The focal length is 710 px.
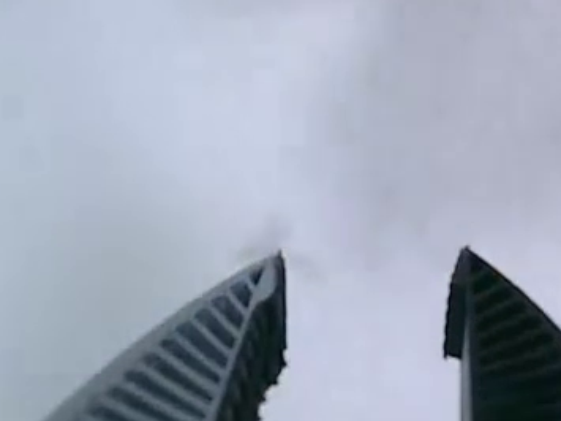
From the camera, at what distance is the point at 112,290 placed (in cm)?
39.2

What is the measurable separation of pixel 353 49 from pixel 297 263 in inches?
4.08

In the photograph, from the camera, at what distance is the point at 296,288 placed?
34.3cm

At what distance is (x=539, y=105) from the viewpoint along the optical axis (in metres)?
0.285

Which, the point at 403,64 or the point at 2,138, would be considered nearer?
the point at 403,64

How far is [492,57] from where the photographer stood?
0.292m

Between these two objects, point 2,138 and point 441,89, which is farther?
point 2,138

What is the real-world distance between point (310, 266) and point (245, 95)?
89 millimetres

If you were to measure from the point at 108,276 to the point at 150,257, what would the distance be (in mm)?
29

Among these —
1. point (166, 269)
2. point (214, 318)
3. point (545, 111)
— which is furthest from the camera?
point (166, 269)

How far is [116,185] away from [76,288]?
0.062 meters

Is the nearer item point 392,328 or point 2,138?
point 392,328

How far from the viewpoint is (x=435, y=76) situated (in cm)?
30.4

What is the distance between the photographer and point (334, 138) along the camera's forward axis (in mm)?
329

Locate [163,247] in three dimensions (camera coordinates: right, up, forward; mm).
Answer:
(-60, -19, 376)

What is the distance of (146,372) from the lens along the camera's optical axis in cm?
10.1

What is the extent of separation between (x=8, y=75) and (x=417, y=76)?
24.4cm

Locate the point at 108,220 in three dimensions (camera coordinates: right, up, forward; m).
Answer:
(-0.092, -0.005, 0.391)

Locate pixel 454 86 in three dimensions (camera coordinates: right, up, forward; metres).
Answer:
(0.075, 0.053, 0.301)

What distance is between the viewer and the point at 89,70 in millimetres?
392

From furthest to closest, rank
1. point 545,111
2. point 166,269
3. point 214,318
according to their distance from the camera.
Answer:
point 166,269
point 545,111
point 214,318

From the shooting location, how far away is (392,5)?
31.1 cm

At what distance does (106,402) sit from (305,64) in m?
0.258
